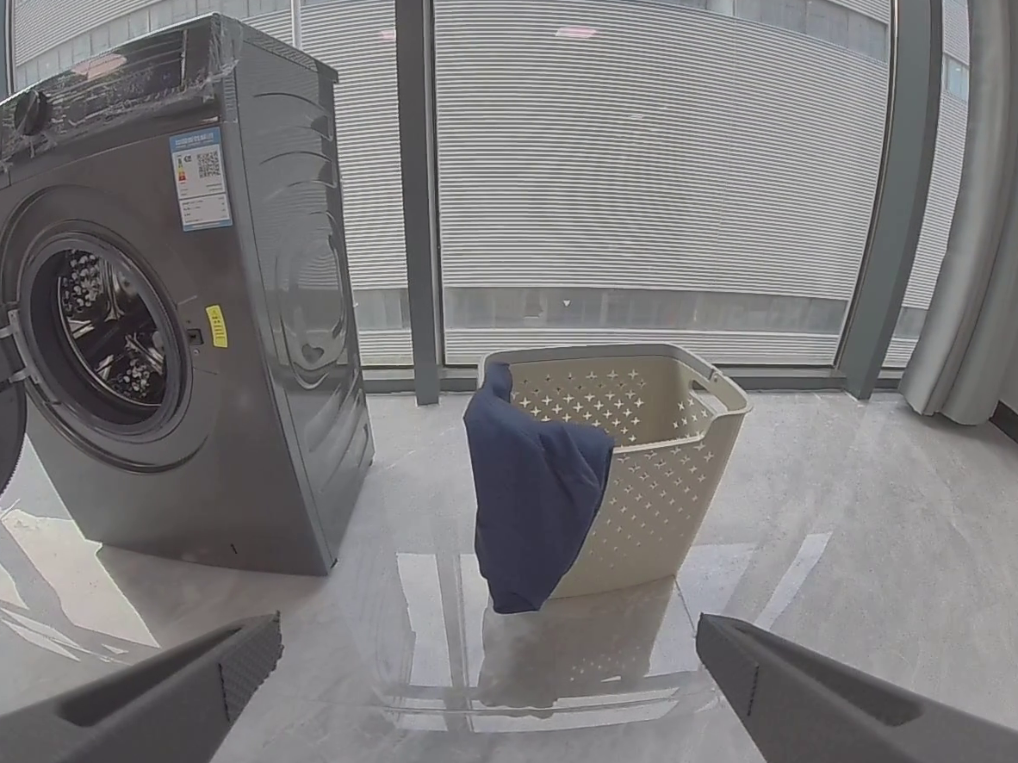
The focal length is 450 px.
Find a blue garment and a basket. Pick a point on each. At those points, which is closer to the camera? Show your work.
Blue garment: pixel (533, 483), depth ≈ 50.2 cm
Basket: pixel (657, 458), depth ≈ 56.1 cm
Compare the depths: 50.2 < 56.1
Closer to the camera: blue garment
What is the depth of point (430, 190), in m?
1.032
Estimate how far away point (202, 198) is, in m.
0.425
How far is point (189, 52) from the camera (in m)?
0.342
